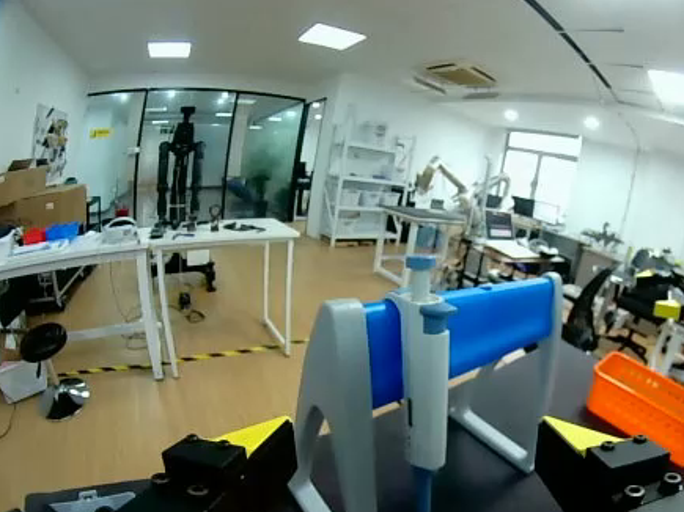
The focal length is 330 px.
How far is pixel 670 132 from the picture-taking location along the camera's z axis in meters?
2.346

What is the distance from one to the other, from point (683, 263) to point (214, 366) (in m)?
5.146

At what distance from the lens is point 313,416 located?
0.770 ft

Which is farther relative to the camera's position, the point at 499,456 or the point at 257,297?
the point at 257,297

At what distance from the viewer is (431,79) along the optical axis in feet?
13.459

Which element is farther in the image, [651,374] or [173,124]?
[173,124]

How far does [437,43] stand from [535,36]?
1068 millimetres

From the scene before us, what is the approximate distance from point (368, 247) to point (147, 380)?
12.239 feet

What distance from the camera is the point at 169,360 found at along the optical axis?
1764 millimetres

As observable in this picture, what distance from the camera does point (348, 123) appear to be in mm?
4546

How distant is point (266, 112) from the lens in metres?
5.393

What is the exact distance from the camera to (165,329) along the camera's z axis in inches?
60.52

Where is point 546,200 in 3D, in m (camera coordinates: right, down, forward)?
(3.534, -1.105, 5.076)

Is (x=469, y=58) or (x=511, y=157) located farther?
(x=511, y=157)

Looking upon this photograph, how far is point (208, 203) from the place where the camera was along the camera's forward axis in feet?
17.721

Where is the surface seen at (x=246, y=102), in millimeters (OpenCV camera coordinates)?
(-1745, -2629, 5169)

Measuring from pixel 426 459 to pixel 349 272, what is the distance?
347.9cm

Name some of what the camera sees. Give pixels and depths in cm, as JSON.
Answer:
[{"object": "hanging pipette", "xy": [428, 396], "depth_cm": 18.6}]
